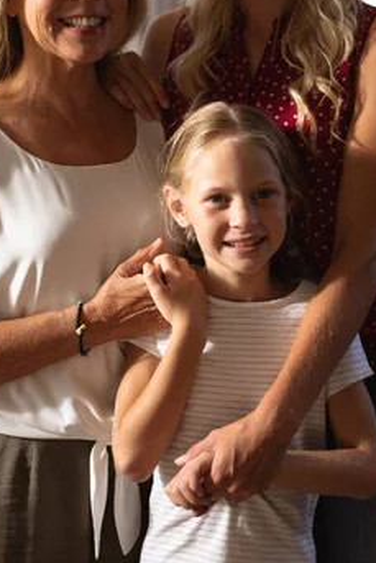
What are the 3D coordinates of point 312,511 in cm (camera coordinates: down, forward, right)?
(28, 163, 15)

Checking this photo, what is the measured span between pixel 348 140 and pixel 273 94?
0.41ft

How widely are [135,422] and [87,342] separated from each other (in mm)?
105

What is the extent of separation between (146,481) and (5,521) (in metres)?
0.19

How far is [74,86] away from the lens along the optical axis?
1636 millimetres

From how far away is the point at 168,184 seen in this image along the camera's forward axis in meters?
1.59

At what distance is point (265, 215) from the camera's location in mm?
1531

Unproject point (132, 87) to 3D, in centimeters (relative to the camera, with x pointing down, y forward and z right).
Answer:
(-24, 167, -7)

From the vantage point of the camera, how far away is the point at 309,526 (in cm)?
160

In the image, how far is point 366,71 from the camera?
5.17 feet

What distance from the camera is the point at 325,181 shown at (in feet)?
5.25

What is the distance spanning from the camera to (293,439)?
60.0 inches

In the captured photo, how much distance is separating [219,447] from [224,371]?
0.12 metres

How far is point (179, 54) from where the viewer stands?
1734 mm

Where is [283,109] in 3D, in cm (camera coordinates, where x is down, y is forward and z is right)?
(-21, 163, 12)

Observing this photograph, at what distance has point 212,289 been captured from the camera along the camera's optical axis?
160cm

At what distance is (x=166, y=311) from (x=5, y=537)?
0.33 m

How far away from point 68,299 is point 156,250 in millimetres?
118
